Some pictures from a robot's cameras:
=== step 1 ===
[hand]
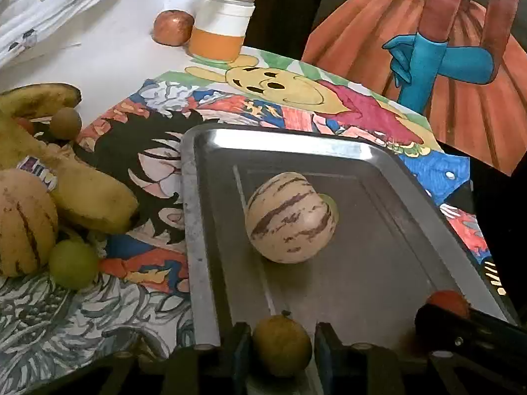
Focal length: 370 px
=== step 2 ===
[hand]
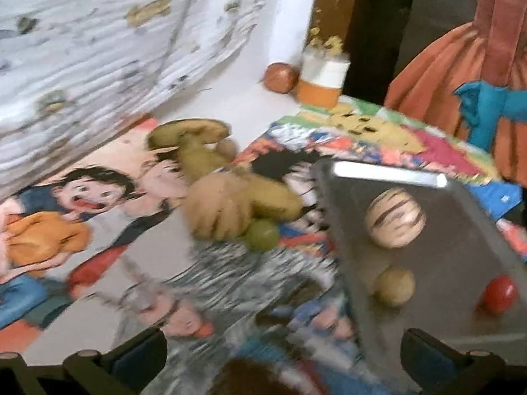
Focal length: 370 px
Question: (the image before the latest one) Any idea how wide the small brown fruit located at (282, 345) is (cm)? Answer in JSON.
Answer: {"estimate_cm": 2.4}

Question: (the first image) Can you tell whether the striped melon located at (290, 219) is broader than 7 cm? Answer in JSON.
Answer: {"estimate": false}

